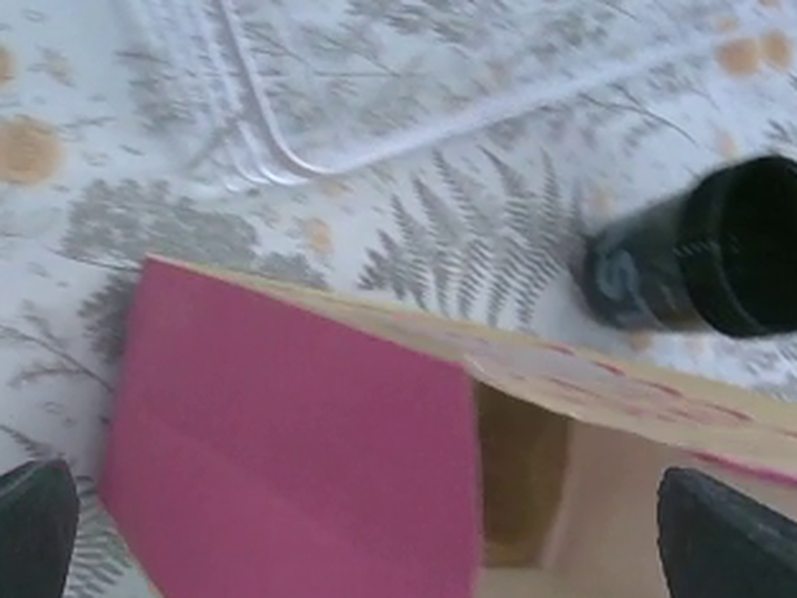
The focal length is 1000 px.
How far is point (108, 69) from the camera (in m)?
0.45
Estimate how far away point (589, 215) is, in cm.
57.6
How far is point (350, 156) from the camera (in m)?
0.51
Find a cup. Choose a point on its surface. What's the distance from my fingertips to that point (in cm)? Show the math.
Where the fingertips would meet: pixel (363, 491), depth ≈ 14.9 cm
Cup: pixel (734, 258), depth ≈ 51.2 cm
Forward = object depth − fingertip depth = 51.2 − 14.9 = 36.3 cm
Right of the fingertips ≈ 18.7 cm
Down from the fingertips ≈ -7.6 cm
Total distance = √(forward² + right² + down²) = √(36.3² + 18.7² + (-7.6)²) = 41.5 cm
